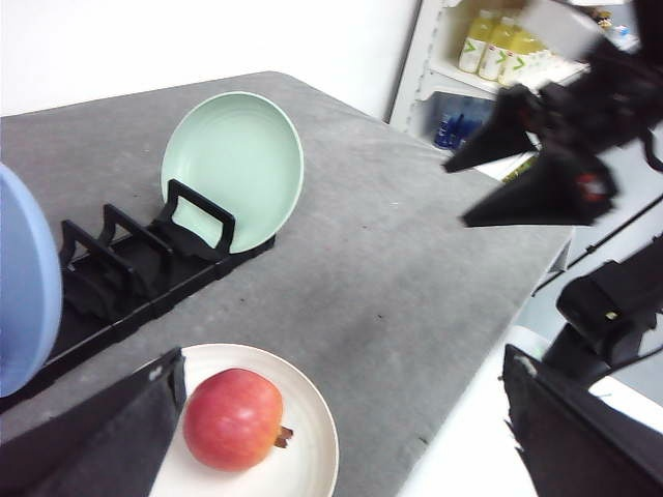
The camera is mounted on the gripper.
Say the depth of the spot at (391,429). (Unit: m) About 0.465 metres
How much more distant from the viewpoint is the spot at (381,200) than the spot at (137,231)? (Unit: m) About 0.299 metres
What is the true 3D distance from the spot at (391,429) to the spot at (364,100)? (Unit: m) About 1.390 metres
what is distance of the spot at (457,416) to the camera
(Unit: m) About 0.496 metres
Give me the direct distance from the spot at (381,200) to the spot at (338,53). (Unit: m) About 0.794 metres
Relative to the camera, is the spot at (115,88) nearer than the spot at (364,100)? Yes
